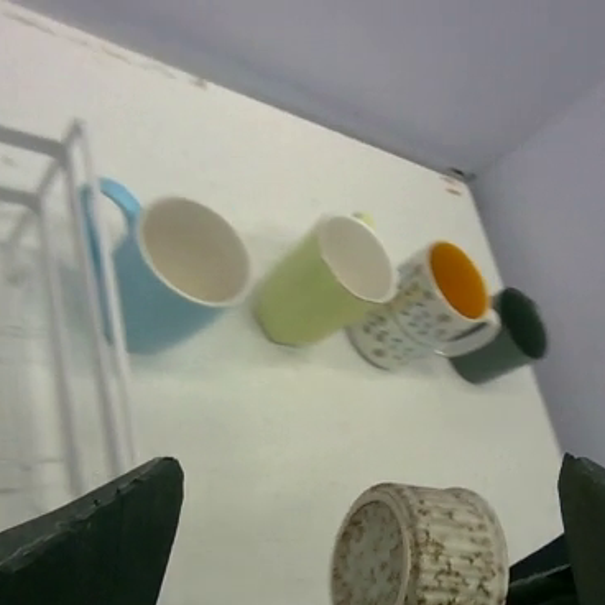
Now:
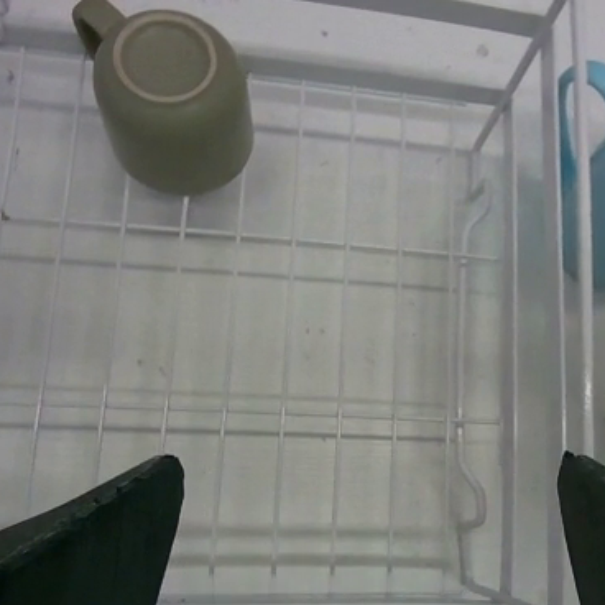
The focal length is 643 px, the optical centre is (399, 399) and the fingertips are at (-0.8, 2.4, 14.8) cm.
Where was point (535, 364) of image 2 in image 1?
[89, 417]
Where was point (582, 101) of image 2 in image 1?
[100, 208]
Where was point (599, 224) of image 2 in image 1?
[127, 305]
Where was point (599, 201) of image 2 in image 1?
[125, 282]
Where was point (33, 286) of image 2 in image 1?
out of view
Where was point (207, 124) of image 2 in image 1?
out of view
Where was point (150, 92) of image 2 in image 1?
out of view
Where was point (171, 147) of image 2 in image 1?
out of view
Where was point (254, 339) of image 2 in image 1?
out of view
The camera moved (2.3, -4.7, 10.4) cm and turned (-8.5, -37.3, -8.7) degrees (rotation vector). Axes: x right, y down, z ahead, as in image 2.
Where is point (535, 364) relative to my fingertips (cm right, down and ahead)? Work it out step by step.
In image 1: (89, 417)
Lens distortion: small
Corrected for the turn = (89, 417) rotated by (8.5, 37.3, 8.7) degrees = (537, 308)
Shift in y = 308 - 364 = -56 px
Pixels from centre = 308 - 399 = -91 px
Depth = (focal length * move down - pixels from centre * move ahead) / shift = (643 * (-4.7) - (-91) * 10.4) / (-56) = (-3022.1 - (-946.4)) / (-56) = -2075.7 / (-56) = 37.1 cm
Right of the camera = (x - centre x) * depth / focal length = (535 - 399) * 37.1 / 643 = 7.8 cm
Down from the camera = (y - centre y) * depth / focal length = (364 - 399) * 37.1 / 643 = -2.0 cm
From the fingertips = (right, down, depth) - fingertips = (7.8, -2.0, 37.1) - (-0.8, 2.4, 14.8) = (8.6, -4.4, 22.3) cm
Between the fingers? no
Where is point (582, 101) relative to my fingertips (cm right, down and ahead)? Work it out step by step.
In image 1: (100, 208)
Lens distortion: small
Corrected for the turn = (100, 208) rotated by (8.5, 37.3, 8.7) degrees = (575, 100)
Shift in x = 575 - 582 = -7 px, too small to triangulate
Depth ≈ 25.9 cm
Right of the camera = (x - centre x) * depth / focal length = (582 - 399) * 25.9 / 643 = 7.4 cm
Down from the camera = (y - centre y) * depth / focal length = (101 - 399) * 25.9 / 643 = -12.0 cm
From the fingertips = (right, down, depth) - fingertips = (7.4, -12.0, 25.9) - (-0.8, 2.4, 14.8) = (8.2, -14.4, 11.1) cm
Between the fingers? no
